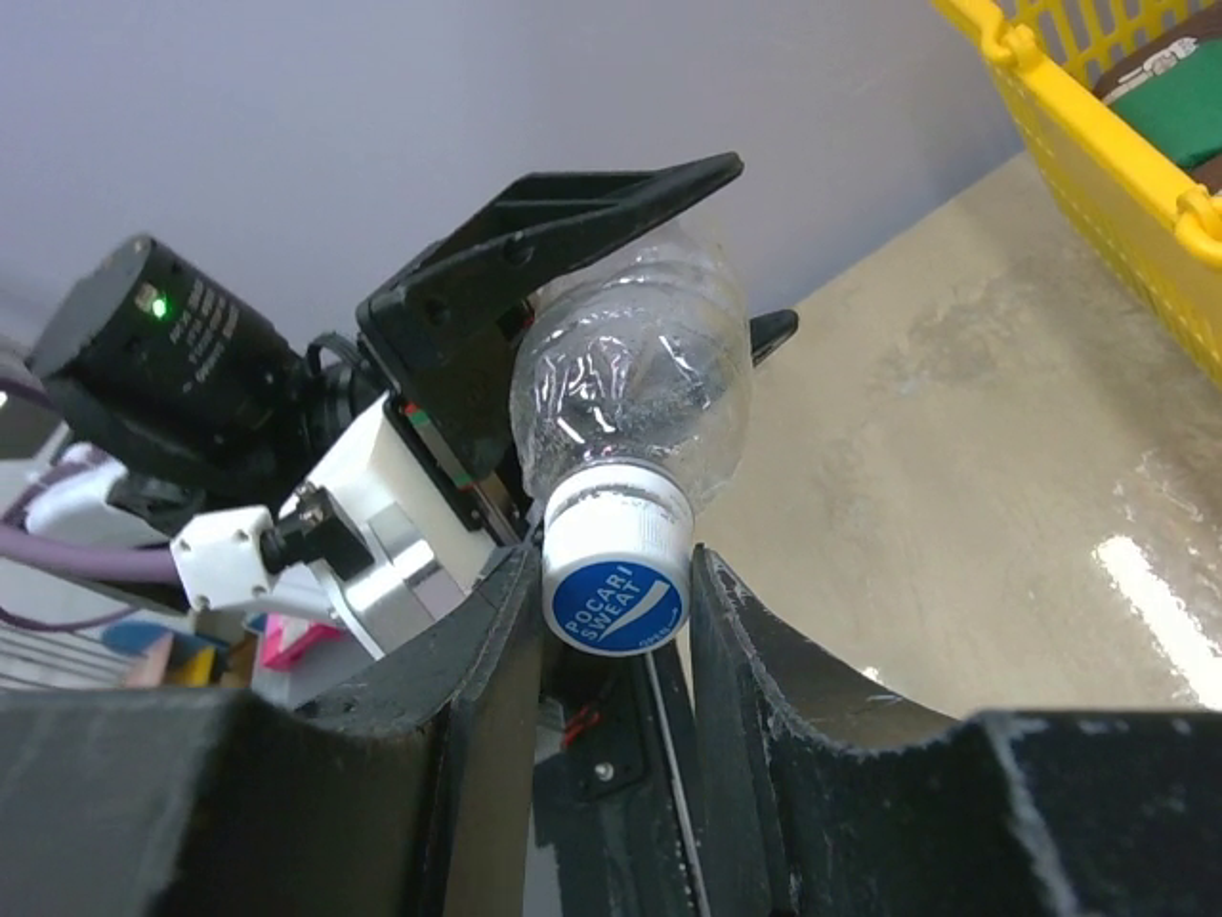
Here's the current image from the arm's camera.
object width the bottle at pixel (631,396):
5.8 cm
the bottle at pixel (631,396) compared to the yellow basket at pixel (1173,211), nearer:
the bottle
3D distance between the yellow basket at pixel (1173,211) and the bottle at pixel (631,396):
23.7 cm
